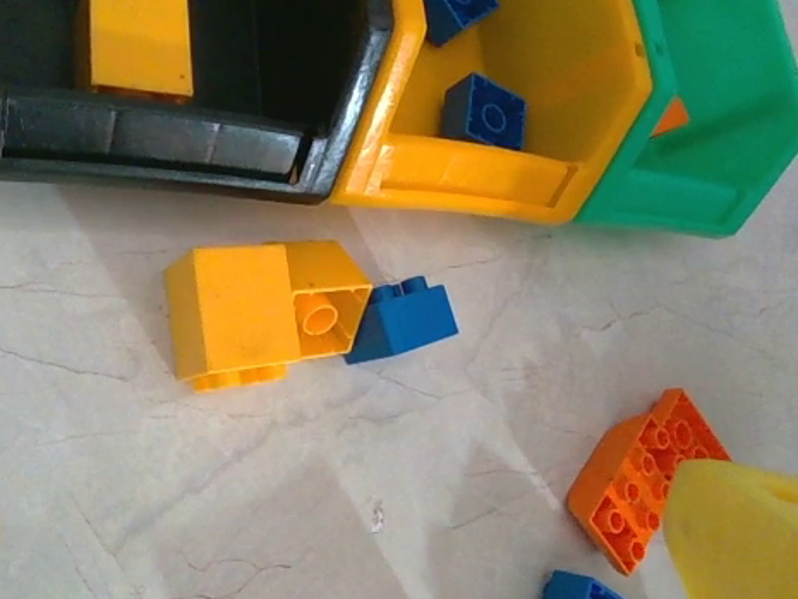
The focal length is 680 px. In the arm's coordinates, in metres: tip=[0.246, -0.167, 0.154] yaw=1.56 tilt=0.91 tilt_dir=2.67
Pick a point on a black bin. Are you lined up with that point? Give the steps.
Black bin: pixel (162, 139)
Spot straight below the gripper: (100, 487)
Gap right in the image ~ -0.001 m
Gap up in the image ~ 0.098 m
Image right, in the arm's axes = (cos(yaw), sin(yaw)) = (cos(1.56), sin(1.56)) = (0.011, 1.000)
Image up, in the arm's axes = (-sin(yaw), cos(yaw)) = (-1.000, 0.011)
Move = gap right * image right + gap up * image up = -0.001 * (0.011, 1.000) + 0.098 * (-1.000, 0.011) = (-0.098, 0.000) m
New position = tip + move = (0.246, -0.167) + (-0.098, 0.000) = (0.148, -0.167) m
Length of the move = sqrt((-0.098)**2 + 0.000**2) = 0.098 m
Lined up (within 0.02 m)? 0.098 >= 0.02, so no
